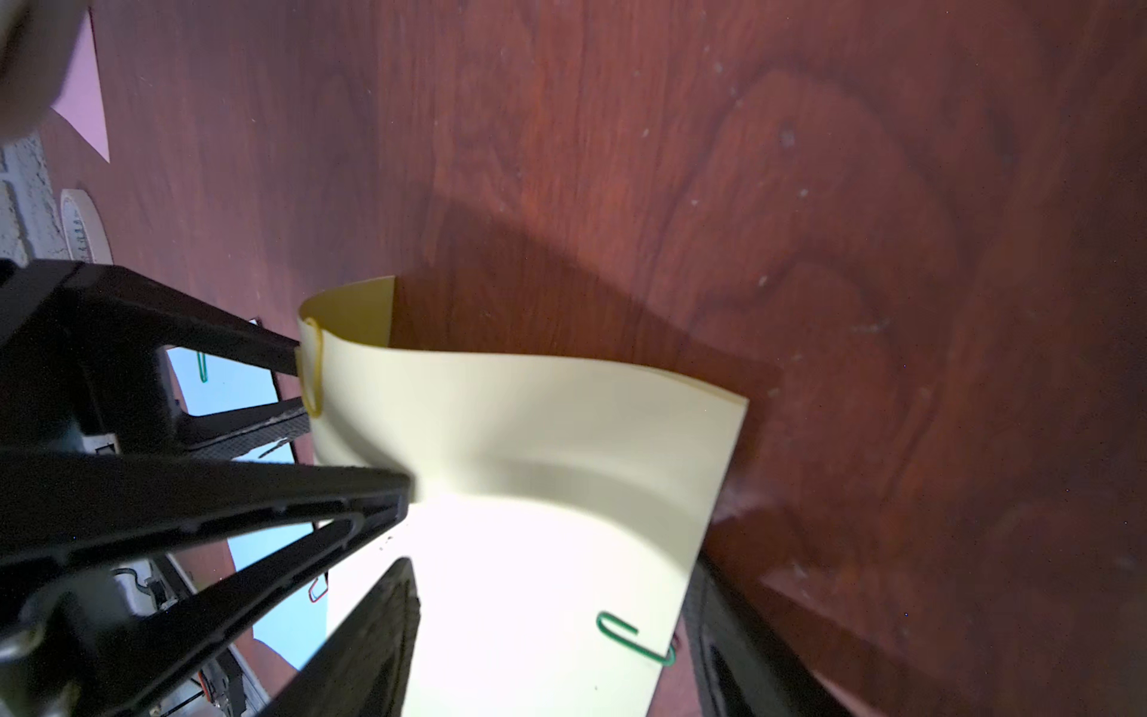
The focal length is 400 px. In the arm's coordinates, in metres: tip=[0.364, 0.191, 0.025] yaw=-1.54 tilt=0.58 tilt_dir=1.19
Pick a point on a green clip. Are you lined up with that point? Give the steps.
Green clip: pixel (634, 640)
Going straight down, the gripper lands at: (581, 548)
Error right in the image ≈ 0.015 m
Error up in the image ≈ -0.021 m
Image right, in the arm's axes = (cos(yaw), sin(yaw)) = (cos(-1.54), sin(-1.54)) = (0.031, -1.000)
Image up, in the arm's axes = (-sin(yaw), cos(yaw)) = (1.000, 0.031)
Move = error right * image right + error up * image up = 0.015 * (0.031, -1.000) + (-0.021) * (1.000, 0.031) = (-0.021, -0.016) m
Target = tip + move = (0.364, 0.191) + (-0.021, -0.016) = (0.343, 0.175) m
Distance to move = sqrt((-0.021)^2 + (-0.016)^2) = 0.026 m
Lined up (within 0.02 m)? 0.026 >= 0.02, so no
